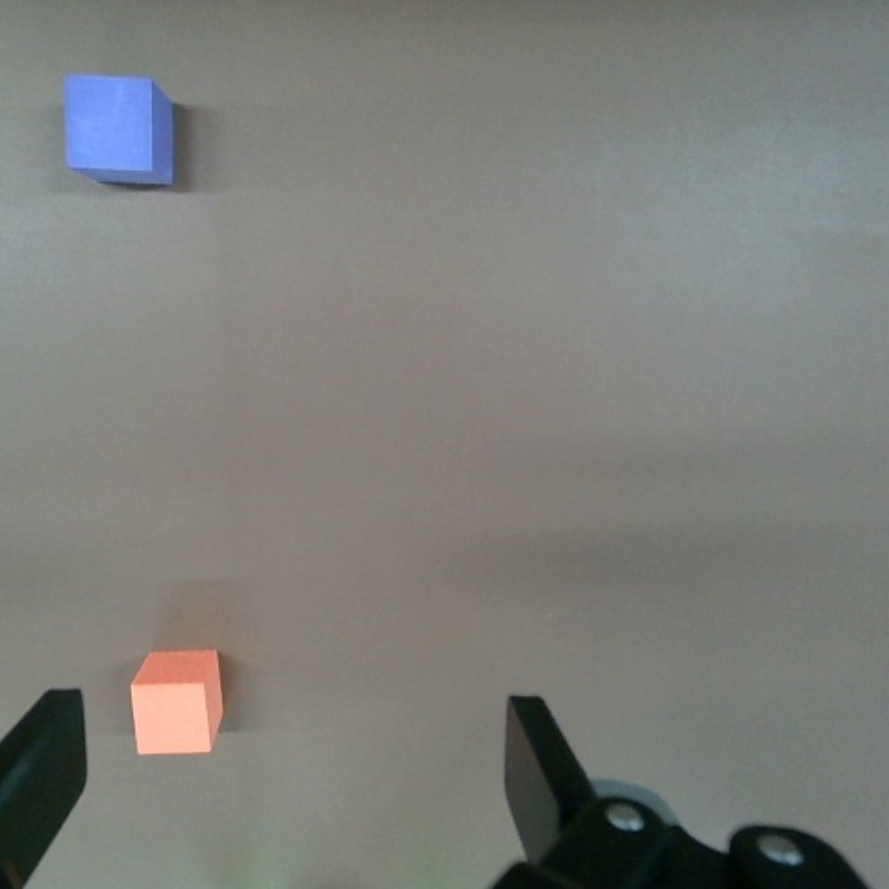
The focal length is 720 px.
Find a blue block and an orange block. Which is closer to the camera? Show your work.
Blue block: pixel (115, 115), depth ~ 48.5 cm
Orange block: pixel (178, 708), depth ~ 57.9 cm
Comparison: 48.5 < 57.9
Closer: blue block
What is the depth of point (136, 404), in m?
0.58
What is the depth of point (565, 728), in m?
0.65
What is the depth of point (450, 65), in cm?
53.5
